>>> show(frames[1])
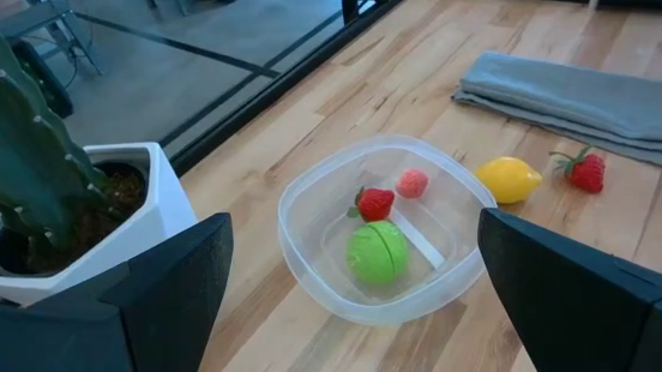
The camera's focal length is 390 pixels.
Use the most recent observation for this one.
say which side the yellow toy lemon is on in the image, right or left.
Right
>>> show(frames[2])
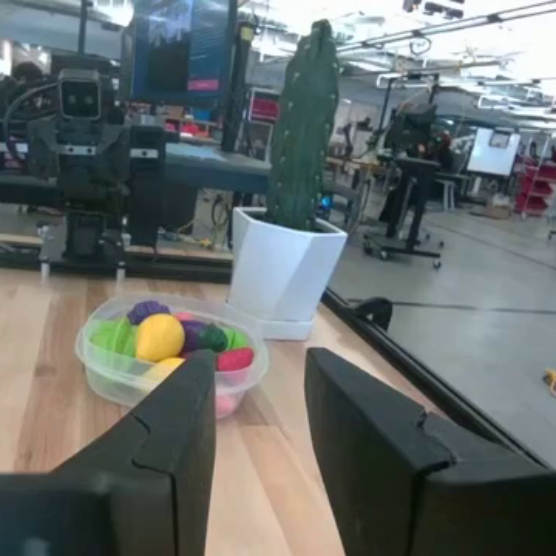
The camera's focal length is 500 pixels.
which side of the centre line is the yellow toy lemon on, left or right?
Left
